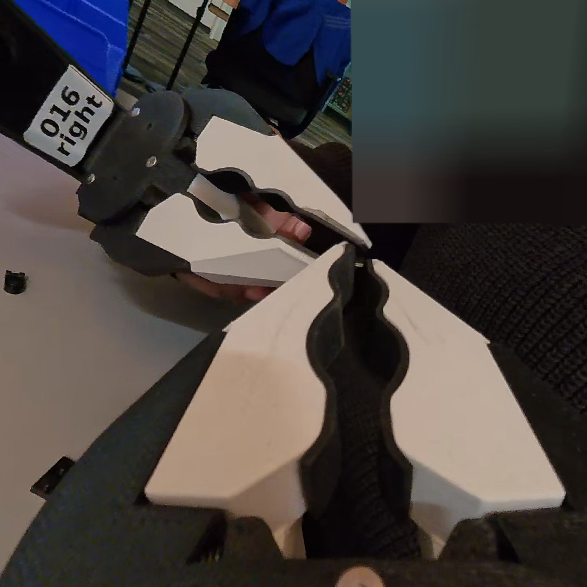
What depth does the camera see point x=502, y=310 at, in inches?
Somewhere near 7.1 inches.
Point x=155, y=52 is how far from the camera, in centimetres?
I'd estimate 376.5 centimetres.
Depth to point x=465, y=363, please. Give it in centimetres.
Maybe 8.4 centimetres.
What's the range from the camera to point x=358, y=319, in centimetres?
31.8 centimetres from the camera.
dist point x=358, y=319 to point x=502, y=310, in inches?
Somewhere around 5.7 inches.
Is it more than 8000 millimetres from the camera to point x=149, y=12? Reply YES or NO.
NO
